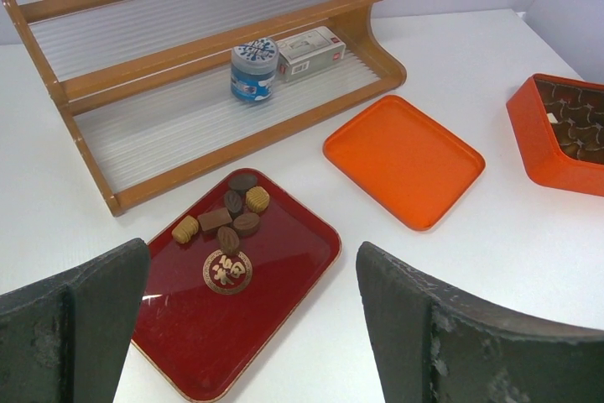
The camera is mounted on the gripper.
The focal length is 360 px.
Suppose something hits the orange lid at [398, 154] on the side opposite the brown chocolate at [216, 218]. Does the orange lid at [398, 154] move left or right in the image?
left
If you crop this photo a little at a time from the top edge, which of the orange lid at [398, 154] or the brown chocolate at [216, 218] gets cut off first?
the orange lid
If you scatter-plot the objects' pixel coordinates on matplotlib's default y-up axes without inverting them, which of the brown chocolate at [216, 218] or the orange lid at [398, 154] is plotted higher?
the brown chocolate
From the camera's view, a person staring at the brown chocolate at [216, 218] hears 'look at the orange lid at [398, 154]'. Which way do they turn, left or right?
right
